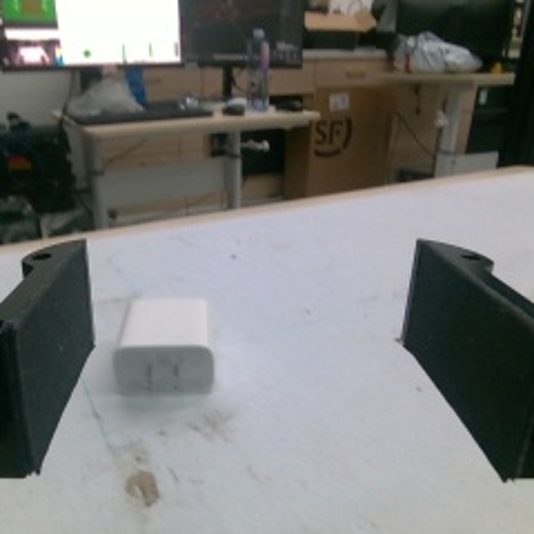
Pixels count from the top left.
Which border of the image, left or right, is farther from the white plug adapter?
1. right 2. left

1

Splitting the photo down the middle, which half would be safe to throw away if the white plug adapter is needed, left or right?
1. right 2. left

1

